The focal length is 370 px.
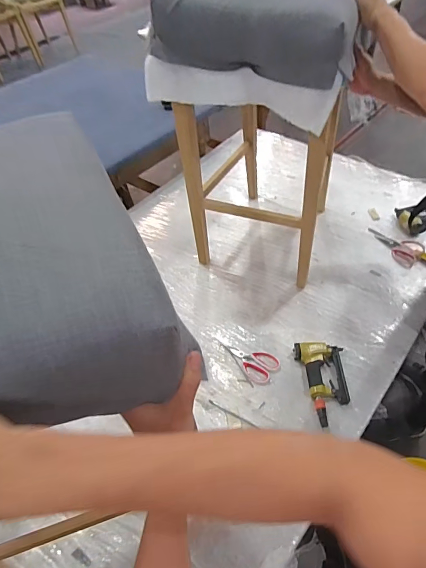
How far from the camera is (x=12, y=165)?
0.47 metres

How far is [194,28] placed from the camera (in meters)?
0.90

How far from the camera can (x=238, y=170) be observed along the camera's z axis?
187.6 centimetres

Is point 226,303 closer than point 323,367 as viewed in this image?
No

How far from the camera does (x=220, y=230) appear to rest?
4.930 ft

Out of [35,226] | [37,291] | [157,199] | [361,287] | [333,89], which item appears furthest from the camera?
[157,199]

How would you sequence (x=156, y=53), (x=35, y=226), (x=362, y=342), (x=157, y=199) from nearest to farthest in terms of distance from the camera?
(x=35, y=226) < (x=156, y=53) < (x=362, y=342) < (x=157, y=199)

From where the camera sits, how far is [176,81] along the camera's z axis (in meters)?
0.95

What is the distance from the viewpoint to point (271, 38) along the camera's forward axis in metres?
0.84

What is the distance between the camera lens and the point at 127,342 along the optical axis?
1.003 ft

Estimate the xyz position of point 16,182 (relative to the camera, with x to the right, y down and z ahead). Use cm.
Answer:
(-20.2, -9.4, 45.1)

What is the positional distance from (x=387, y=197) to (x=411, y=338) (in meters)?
0.67

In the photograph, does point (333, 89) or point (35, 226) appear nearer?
point (35, 226)

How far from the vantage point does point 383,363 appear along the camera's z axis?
39.82 inches

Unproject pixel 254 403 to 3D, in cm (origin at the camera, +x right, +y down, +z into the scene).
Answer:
(11.5, 33.4, 96.1)

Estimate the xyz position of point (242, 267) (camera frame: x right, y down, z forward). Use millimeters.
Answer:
(109, -36, 1342)

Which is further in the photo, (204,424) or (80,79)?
(80,79)

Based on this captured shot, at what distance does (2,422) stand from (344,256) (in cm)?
123.9

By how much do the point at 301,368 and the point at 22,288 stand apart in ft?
2.73

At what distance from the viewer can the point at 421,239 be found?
1.33 m

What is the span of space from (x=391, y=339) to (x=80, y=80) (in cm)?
177.9

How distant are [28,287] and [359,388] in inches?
34.86

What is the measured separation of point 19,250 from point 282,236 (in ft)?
3.79
